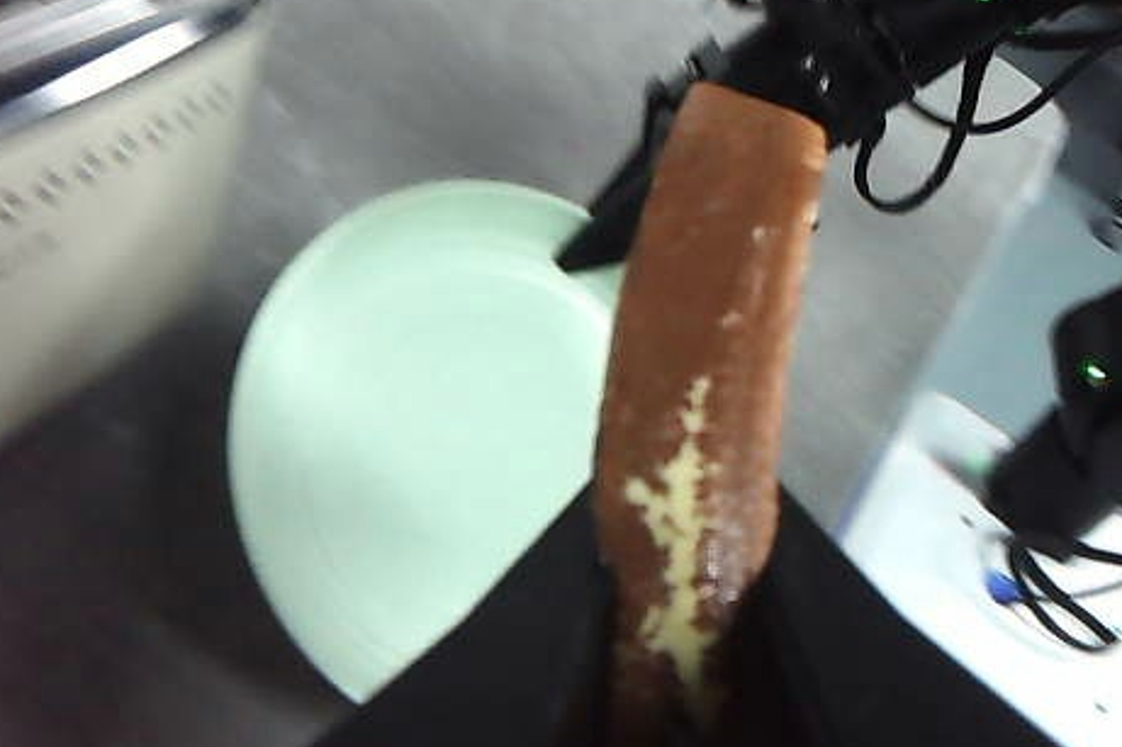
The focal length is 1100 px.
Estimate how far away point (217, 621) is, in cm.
40.5
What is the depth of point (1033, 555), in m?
0.58
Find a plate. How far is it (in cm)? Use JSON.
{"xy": [410, 439], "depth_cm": 41.4}
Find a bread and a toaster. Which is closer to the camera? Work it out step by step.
Bread: at (702, 339), depth ≈ 8.4 cm
Toaster: at (32, 171), depth ≈ 31.6 cm
Compare the depths: 8.4 < 31.6
Answer: bread
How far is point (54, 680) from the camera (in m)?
0.37
